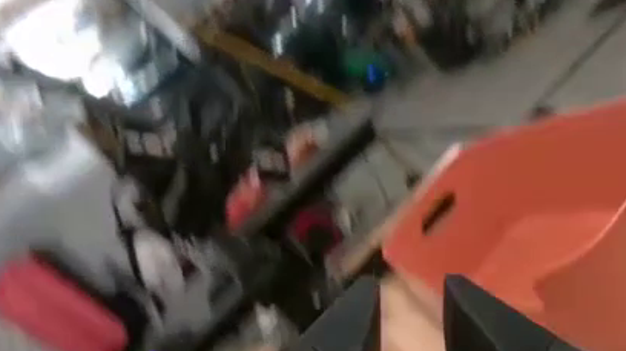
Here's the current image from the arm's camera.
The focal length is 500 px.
<question>What's the straight distance from the spot at pixel (402, 14) over to the spot at pixel (5, 230)? Give it in m. Leave out the unit.</question>
<answer>3.83</answer>
<question>What's the straight distance from the spot at pixel (42, 134) over to the spot at pixel (72, 229)? Give it in m. Leave out the unit.</question>
<answer>0.79</answer>
<question>What's the straight distance from the spot at pixel (28, 147) over to the spot at pixel (516, 227)? Give it in m. Leave out the unit.</question>
<answer>4.40</answer>
<question>Depth of the spot at pixel (28, 147) from the viewer? Give it in m. Leave out the unit.</question>
<answer>4.20</answer>
<question>How far from the camera would you say the spot at pixel (402, 14) is? Give it in m. Leave out the unit.</question>
<answer>4.68</answer>
